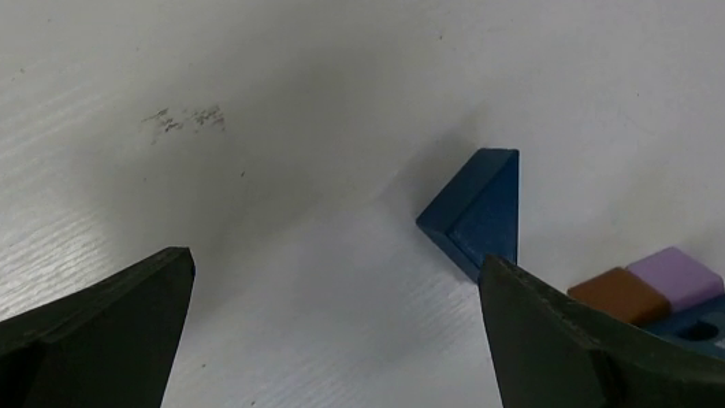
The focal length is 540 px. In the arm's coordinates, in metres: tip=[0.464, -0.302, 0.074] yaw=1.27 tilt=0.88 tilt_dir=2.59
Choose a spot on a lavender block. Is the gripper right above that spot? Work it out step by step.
Lavender block: pixel (677, 275)
Going straight down, the gripper lands at: (297, 243)
Offset right in the picture ≈ 0.166 m
Offset up in the picture ≈ -0.016 m
Picture right, in the arm's axes = (cos(yaw), sin(yaw)) = (cos(1.27), sin(1.27)) = (0.296, 0.955)
Picture up, in the arm's axes = (-sin(yaw), cos(yaw)) = (-0.955, 0.296)
Move = offset right · picture right + offset up · picture up = 0.166 · (0.296, 0.955) + (-0.016) · (-0.955, 0.296) = (0.064, 0.154) m
Goal = tip + move = (0.464, -0.302) + (0.064, 0.154) = (0.528, -0.148) m
Length of the move = √(0.064² + 0.154²) = 0.167 m
Lined up (within 0.02 m)? 0.167 ≥ 0.02, so no
